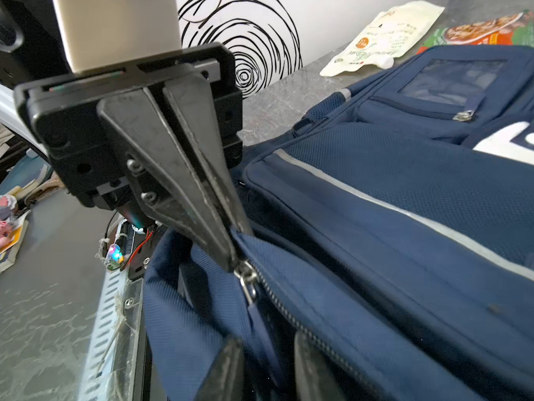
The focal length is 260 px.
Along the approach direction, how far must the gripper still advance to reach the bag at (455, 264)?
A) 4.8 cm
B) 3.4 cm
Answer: B
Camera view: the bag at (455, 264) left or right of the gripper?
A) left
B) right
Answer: B
